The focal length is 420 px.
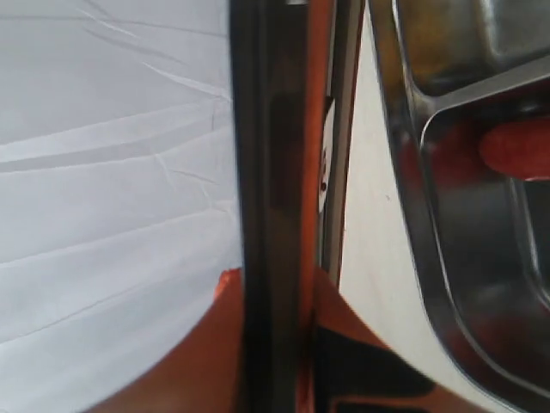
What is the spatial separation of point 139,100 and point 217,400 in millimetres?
531

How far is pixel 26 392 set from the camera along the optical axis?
59.0 centimetres

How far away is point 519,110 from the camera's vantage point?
20.4 cm

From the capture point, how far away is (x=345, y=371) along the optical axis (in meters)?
0.069

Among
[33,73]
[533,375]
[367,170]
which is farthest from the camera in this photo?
[33,73]

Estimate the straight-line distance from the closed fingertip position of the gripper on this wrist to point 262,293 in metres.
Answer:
0.044

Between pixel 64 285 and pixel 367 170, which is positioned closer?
pixel 367 170

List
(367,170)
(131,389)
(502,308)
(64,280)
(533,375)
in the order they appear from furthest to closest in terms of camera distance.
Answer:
(64,280) → (367,170) → (502,308) → (533,375) → (131,389)

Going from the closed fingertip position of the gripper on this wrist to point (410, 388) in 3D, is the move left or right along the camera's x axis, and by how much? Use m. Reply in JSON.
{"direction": "right", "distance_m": 0.019}

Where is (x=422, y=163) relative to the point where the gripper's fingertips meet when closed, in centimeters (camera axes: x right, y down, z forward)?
(7.4, -4.4, 9.7)

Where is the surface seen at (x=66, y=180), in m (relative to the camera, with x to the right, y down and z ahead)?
(-0.262, -0.009, 0.538)

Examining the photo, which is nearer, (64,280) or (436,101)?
(436,101)

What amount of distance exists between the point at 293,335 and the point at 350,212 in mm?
342

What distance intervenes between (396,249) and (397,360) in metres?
0.290

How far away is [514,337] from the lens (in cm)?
20.3

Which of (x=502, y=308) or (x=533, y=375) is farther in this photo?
(x=502, y=308)

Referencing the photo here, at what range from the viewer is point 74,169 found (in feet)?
1.766

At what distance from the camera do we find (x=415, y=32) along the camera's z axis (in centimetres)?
21.8

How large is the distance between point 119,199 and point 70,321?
0.184 m

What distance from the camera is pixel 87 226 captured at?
0.561 m

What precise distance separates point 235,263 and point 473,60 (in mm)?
497

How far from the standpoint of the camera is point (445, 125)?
208mm

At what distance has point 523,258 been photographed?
0.751ft

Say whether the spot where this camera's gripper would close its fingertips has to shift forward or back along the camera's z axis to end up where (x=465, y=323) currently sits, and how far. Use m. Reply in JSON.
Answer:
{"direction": "forward", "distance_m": 0.094}

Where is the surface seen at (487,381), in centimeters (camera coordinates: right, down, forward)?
(9.4, 8.5, 18.7)

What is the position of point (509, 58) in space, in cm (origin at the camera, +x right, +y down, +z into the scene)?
(11.8, -6.5, 21.5)

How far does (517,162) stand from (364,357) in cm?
15.6
